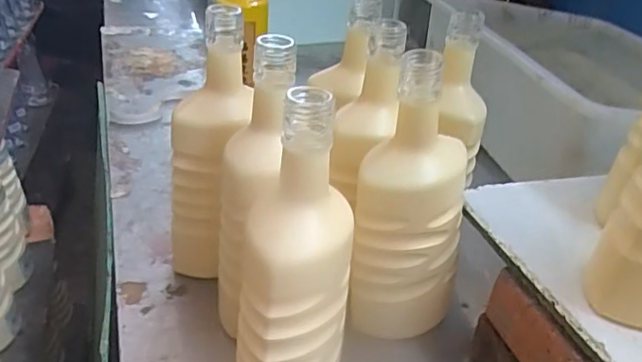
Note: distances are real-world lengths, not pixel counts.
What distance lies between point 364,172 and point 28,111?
110.3 centimetres

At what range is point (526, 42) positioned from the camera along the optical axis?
3.023ft

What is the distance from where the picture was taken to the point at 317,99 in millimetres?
307

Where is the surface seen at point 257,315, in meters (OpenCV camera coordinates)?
(-0.040, 0.083, 0.342)

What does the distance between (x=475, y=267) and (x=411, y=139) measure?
241mm

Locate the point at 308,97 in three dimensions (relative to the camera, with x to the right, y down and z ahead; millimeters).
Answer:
(-7, -47, 306)

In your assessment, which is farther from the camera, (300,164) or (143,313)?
(143,313)

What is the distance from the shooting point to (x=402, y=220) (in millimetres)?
415

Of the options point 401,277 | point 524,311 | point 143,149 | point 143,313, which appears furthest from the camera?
point 143,149

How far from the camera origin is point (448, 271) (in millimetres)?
470

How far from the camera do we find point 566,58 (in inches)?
34.81

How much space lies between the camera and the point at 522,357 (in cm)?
41.2

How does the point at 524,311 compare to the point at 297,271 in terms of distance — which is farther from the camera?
the point at 524,311

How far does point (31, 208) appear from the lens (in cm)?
95.0

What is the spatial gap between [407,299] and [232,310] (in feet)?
0.494

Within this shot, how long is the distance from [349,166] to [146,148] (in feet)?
1.151

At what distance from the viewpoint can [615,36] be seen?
912mm

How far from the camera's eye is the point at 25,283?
2.752 ft

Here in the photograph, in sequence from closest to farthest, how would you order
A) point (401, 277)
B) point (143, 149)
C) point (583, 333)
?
1. point (583, 333)
2. point (401, 277)
3. point (143, 149)

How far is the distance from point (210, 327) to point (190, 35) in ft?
2.219

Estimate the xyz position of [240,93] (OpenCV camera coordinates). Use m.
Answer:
(-0.067, -0.072, 0.453)

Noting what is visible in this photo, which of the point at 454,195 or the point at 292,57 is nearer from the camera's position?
the point at 292,57

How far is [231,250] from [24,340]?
0.486 metres
